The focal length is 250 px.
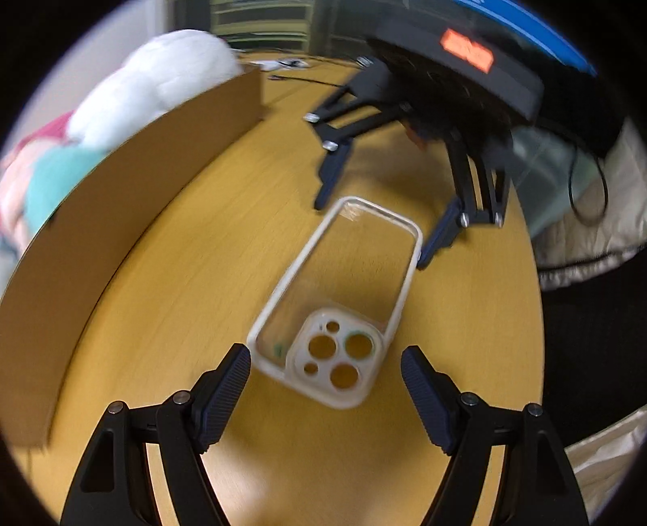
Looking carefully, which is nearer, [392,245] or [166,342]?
[166,342]

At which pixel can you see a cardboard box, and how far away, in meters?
[134, 202], 0.151 meters

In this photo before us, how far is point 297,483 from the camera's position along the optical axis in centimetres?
10.7

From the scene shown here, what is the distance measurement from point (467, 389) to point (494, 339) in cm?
5.1

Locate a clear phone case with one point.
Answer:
[340, 300]

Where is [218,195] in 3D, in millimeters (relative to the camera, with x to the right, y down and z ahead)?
(-95, -76, 200)

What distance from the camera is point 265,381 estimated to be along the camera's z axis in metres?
0.135

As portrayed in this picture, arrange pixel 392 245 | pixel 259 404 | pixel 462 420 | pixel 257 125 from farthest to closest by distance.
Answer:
pixel 257 125 → pixel 392 245 → pixel 259 404 → pixel 462 420

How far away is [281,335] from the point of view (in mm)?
150

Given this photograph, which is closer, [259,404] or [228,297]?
[259,404]

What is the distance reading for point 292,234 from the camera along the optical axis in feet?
0.612

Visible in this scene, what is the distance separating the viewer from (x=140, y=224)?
0.167m

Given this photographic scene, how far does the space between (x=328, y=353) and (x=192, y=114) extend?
22.9 centimetres

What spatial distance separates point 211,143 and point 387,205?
19.3 centimetres

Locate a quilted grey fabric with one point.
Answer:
(584, 230)

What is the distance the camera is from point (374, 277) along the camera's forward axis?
6.97 inches

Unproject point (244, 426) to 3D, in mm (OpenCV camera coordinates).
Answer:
(-46, 84, 119)

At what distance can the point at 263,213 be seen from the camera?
0.194 metres

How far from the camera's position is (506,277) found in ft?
0.643

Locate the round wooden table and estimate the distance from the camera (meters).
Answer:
(182,324), 0.142 meters

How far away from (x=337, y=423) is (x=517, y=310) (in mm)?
189
